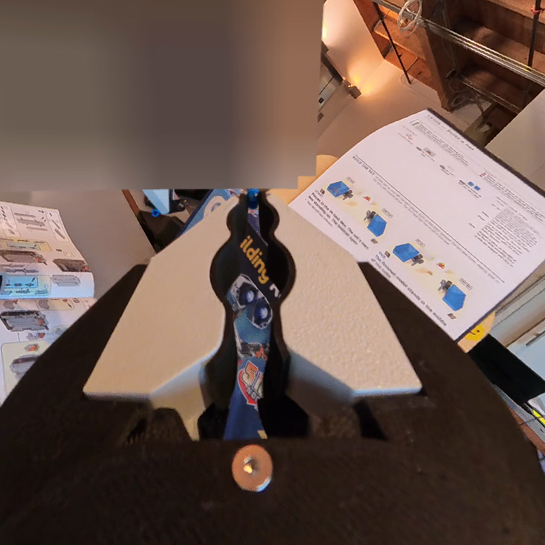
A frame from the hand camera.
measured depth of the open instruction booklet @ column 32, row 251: 43.6 cm
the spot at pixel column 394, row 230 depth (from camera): 48.5 cm
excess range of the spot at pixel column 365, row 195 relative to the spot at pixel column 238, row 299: 8.6 cm
